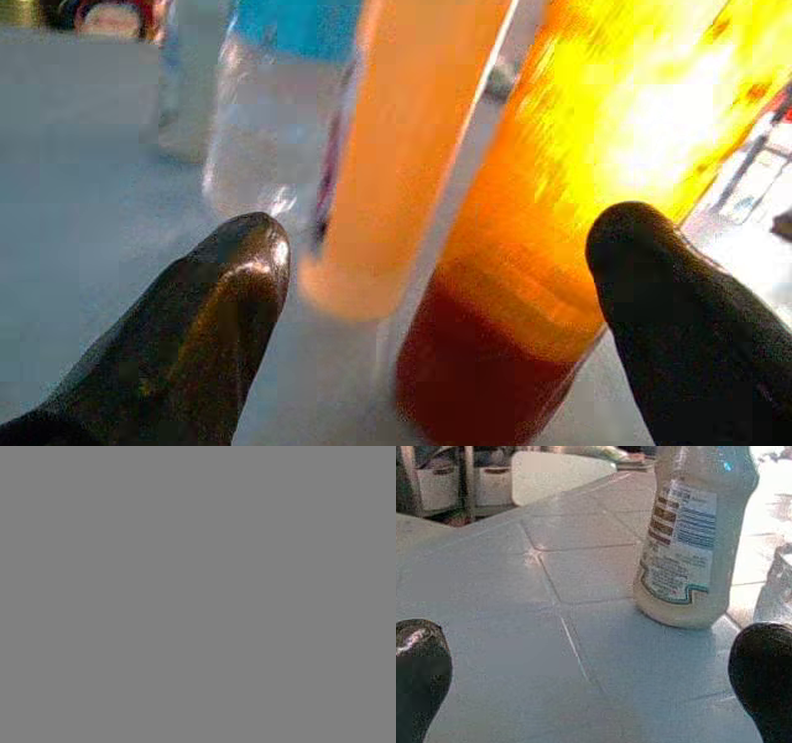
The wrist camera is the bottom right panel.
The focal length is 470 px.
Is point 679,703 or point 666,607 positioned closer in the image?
point 679,703

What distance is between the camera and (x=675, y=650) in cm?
27.0

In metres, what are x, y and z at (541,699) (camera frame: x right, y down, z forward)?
(-0.025, 0.049, 0.216)

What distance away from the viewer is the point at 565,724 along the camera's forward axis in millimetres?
201

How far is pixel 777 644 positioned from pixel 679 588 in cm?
19.3

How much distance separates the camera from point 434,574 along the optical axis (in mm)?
341

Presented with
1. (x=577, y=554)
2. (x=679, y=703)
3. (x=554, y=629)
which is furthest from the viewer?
(x=577, y=554)

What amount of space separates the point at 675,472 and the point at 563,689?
131 millimetres

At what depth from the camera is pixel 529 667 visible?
9.41 inches

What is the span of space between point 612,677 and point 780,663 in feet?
0.515

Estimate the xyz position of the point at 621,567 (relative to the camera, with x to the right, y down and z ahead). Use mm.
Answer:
(21, -22, 386)

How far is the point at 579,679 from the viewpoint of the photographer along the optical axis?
0.233m

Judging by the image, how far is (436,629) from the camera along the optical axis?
9.7cm

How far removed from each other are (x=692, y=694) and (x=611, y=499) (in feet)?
1.344

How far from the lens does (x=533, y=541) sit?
42.8cm

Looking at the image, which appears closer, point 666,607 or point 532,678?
point 532,678

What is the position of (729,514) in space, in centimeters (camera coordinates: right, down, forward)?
(7.3, -4.3, 26.2)

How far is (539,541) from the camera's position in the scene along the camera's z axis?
1.409 feet

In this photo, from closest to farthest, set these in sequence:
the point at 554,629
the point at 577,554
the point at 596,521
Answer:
the point at 554,629 < the point at 577,554 < the point at 596,521

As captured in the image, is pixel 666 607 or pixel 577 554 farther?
pixel 577 554

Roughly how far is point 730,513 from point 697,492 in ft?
0.072

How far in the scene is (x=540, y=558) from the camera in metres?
0.391

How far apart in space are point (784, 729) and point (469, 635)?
0.206 m
